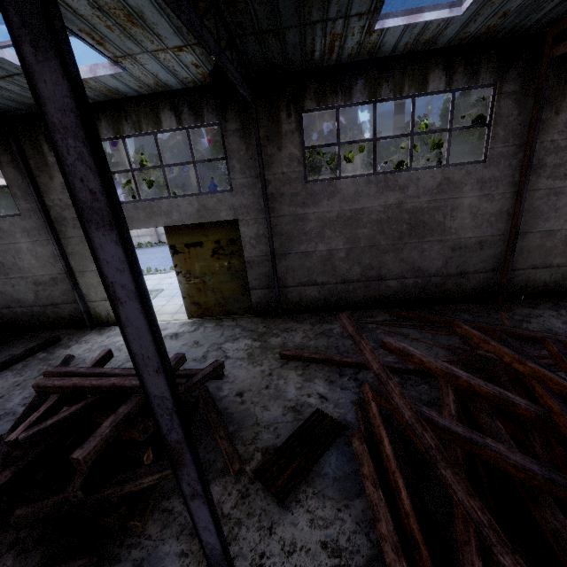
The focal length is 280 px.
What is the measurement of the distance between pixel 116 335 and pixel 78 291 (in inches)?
92.3

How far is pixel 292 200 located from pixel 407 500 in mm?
8168

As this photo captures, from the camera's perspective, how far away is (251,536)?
177 inches

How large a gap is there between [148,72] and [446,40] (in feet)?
25.7

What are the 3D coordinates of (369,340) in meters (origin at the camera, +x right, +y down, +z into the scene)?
(2.74, 1.81, 8.98)

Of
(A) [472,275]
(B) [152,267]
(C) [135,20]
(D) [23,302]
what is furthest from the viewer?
(B) [152,267]

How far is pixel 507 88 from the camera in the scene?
26.1 feet

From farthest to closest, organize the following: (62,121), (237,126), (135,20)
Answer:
1. (237,126)
2. (135,20)
3. (62,121)

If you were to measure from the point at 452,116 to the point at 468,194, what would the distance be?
93.8 inches

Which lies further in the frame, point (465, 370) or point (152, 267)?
point (152, 267)

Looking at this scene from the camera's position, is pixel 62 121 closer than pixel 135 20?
Yes

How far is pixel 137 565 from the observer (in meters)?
4.30

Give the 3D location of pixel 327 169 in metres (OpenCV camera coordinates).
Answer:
(4.59, -11.91, 29.66)

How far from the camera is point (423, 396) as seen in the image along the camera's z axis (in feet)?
21.9

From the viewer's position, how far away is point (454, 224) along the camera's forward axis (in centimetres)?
944

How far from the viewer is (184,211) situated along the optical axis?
992 centimetres

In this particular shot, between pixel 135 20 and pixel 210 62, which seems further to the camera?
pixel 210 62

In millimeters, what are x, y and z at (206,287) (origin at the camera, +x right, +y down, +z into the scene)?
(-3033, 158, 11219)

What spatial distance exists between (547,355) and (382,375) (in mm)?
5686

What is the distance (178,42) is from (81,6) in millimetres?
1838

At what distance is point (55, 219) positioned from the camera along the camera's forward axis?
10383mm

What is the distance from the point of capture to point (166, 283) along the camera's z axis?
659 inches

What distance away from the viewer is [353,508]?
15.4 ft
